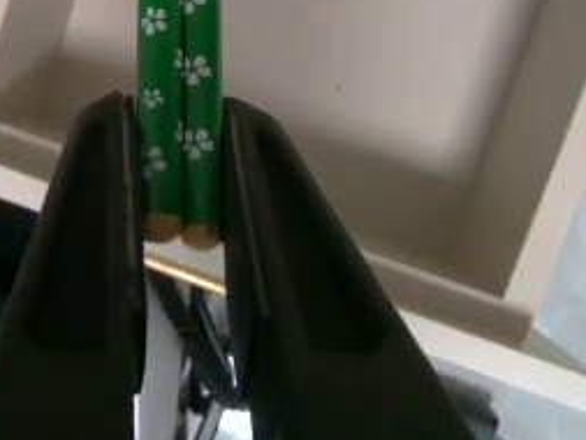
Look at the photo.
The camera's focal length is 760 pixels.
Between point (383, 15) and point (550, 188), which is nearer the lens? Point (550, 188) is the nearer one.
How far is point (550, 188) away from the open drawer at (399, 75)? It comes to 16.5 cm.
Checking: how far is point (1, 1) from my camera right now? Depth: 42.8 cm.
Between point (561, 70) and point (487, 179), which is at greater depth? My answer is point (487, 179).
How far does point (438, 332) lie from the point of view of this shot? 40.3 cm from the camera.
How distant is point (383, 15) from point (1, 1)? Estimated: 28.6 cm.
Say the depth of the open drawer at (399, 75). Close to 58.7 cm.
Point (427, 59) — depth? Roughly 58.6 cm.
